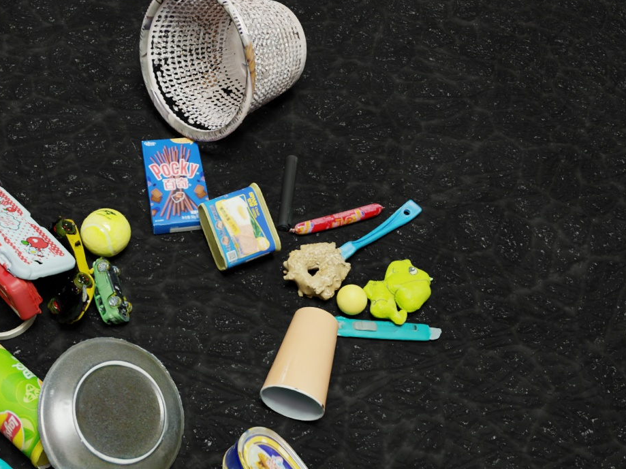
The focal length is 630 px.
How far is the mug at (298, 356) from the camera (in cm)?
76.8
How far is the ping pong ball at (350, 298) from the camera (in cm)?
83.6
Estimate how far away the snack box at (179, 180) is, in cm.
92.2
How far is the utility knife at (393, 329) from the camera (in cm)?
83.2
